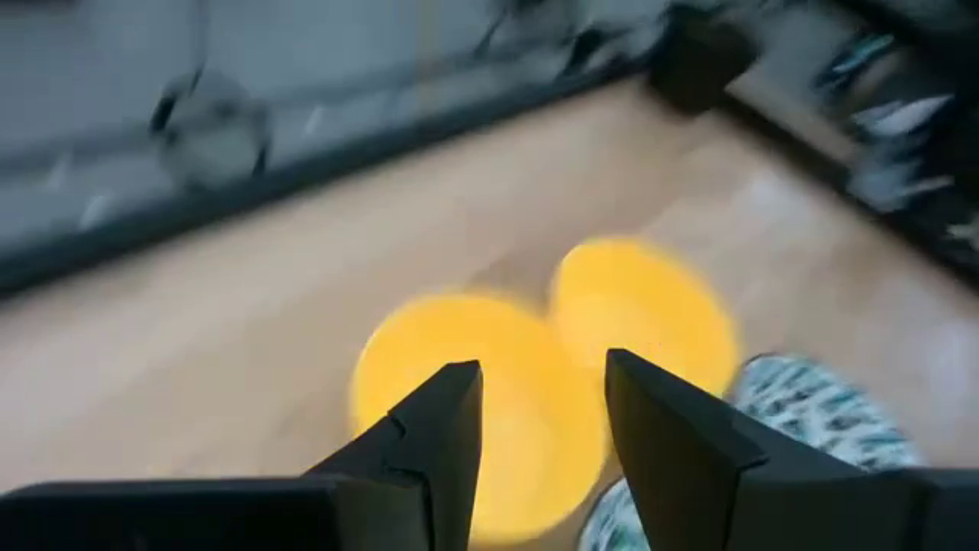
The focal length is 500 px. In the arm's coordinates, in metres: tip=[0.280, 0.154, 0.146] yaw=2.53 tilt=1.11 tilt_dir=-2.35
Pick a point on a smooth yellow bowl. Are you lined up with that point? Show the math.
Smooth yellow bowl: pixel (634, 303)
Where the gripper would land if lowered straight down: (405, 543)
Error right in the image ≈ 0.135 m
Error up in the image ≈ 0.156 m
Image right, in the arm's axes = (cos(yaw), sin(yaw)) = (cos(2.53), sin(2.53)) = (-0.819, 0.574)
Image up, in the arm's axes = (-sin(yaw), cos(yaw)) = (-0.574, -0.819)
Move = error right × image right + error up × image up = 0.135 × (-0.819, 0.574) + 0.156 × (-0.574, -0.819) = (-0.200, -0.050) m
Goal = tip + move = (0.280, 0.154) + (-0.200, -0.050) = (0.080, 0.104) m
Length of the move = √((-0.200)² + (-0.050)²) = 0.206 m
Lined up (within 0.02 m)? 0.206 ≥ 0.02, so no
